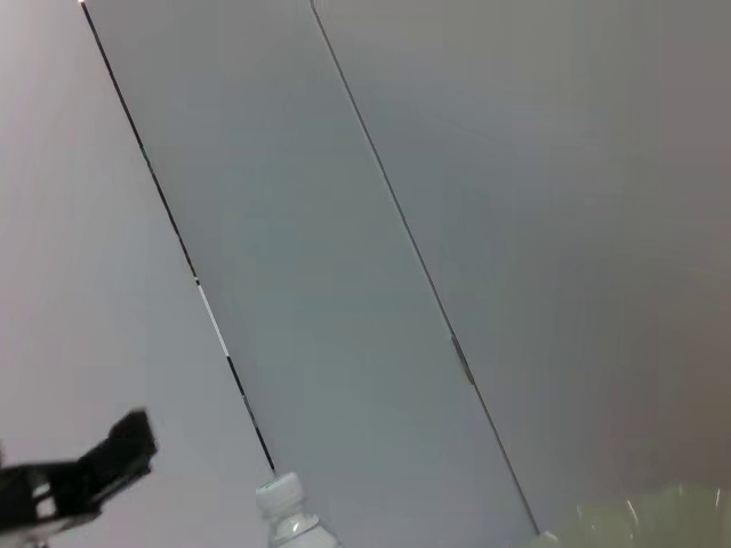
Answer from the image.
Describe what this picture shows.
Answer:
A tilted view shows smooth, pale grey panels split by thin slanted seams, with a capped white bottle top at the bottom, a blurry black object at the lower left and a pale, ridged greenish object at the lower right.
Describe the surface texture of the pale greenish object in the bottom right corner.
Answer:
It has a ridged surface with a scalloped-looking edge.
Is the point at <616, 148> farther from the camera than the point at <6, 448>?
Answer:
No
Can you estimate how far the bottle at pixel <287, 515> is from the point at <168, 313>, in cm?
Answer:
Around 49.5 cm
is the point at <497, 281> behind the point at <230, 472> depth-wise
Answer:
No
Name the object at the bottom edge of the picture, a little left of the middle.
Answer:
It is the top of a white bottle with a cap.
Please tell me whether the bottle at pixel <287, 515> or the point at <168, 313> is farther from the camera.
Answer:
The point at <168, 313>
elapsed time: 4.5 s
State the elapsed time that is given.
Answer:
The elapsed time is 4.5 seconds.
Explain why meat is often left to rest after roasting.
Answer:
Resting helps the meat hold on to its juices when it is cut.
